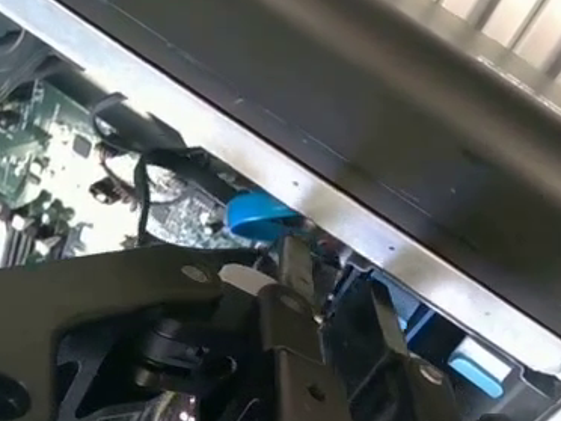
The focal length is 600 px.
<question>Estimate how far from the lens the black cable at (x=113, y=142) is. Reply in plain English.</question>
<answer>I'd estimate 32.6 centimetres.</answer>
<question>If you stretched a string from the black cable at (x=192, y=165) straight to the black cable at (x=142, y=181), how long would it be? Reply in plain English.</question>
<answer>Just about 3.4 centimetres.</answer>
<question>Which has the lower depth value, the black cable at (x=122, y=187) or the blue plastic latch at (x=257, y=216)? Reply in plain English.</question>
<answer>The blue plastic latch is in front.</answer>
